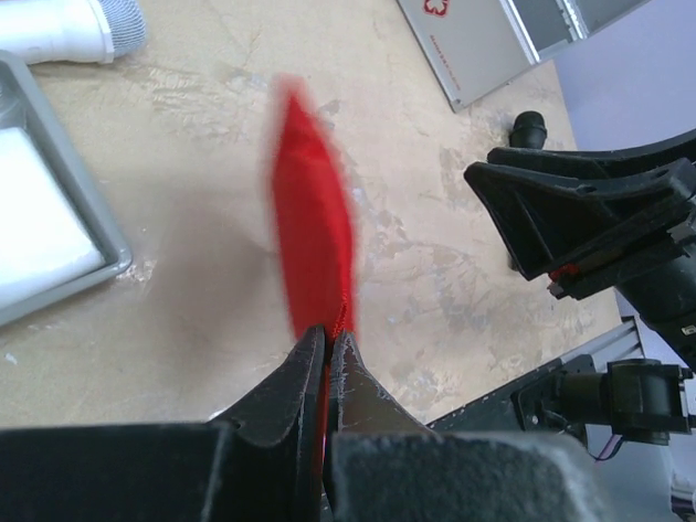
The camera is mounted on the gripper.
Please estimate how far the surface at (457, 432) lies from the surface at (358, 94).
About 18.4 inches.
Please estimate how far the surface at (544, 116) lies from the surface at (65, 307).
About 28.4 inches.
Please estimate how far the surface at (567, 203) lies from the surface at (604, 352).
About 21.8 inches.
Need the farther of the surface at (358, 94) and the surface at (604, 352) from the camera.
The surface at (604, 352).
